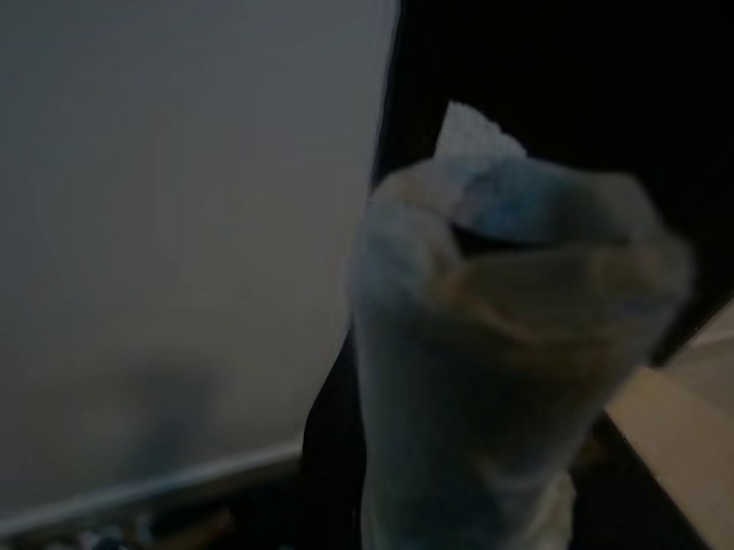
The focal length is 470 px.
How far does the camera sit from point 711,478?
880 millimetres

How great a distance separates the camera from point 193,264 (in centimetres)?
39.0

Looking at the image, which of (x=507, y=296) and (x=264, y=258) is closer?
(x=507, y=296)

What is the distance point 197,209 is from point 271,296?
127 millimetres

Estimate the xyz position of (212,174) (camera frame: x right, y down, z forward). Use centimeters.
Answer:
(-11.0, -7.0, 33.2)

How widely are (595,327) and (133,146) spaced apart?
0.992ft

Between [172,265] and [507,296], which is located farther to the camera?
[172,265]

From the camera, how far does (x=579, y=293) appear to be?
8.2cm

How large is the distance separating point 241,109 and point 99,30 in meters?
0.09

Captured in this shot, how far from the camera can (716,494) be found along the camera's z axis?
861mm

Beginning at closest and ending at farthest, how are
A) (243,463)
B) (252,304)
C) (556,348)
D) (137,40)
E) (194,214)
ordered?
(556,348)
(137,40)
(194,214)
(252,304)
(243,463)

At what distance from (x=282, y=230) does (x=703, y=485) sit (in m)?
0.96

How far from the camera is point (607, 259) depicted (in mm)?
83

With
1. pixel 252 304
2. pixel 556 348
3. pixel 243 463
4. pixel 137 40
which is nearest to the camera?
pixel 556 348

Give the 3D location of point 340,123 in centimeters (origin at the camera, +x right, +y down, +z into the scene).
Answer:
(-1.9, -10.5, 32.9)

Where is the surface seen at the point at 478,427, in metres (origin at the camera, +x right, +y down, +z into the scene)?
(0.021, 0.030, 0.089)

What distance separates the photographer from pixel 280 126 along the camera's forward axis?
1.048 ft

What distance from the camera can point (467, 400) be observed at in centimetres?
8.7

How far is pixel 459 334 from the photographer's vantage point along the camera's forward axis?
0.08 metres

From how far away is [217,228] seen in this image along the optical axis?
37.0 centimetres

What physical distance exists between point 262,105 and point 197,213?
0.10 m

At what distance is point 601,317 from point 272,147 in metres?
0.29

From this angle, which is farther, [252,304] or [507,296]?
[252,304]
